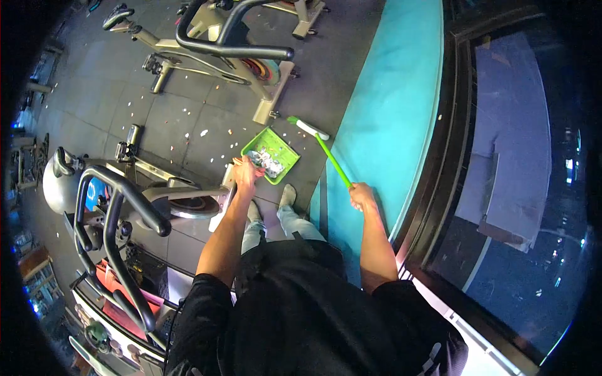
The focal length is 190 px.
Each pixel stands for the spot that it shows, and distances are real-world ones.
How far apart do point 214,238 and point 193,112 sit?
121.8 centimetres

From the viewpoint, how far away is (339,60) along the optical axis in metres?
1.221

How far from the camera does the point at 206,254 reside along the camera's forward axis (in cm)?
33.9

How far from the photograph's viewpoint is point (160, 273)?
1.144 metres

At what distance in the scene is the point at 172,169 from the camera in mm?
1221

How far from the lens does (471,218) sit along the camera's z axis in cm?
103.1

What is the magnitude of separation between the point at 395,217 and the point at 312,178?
3.045ft

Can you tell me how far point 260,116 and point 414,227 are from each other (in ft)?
3.466

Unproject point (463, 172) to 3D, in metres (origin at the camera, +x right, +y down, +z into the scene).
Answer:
(0.408, -0.038, 0.368)

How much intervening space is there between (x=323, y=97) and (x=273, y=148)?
50.7 centimetres

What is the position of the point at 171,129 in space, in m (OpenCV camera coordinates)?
(-1.001, -0.441, 1.159)

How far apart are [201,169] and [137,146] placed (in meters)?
0.708

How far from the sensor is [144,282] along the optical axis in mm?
938

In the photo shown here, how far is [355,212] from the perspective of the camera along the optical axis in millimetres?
772

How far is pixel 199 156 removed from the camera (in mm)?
1230

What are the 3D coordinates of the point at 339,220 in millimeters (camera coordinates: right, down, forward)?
(157, 146, 838)

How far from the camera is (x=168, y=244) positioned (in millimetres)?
1298

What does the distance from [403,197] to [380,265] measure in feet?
0.677
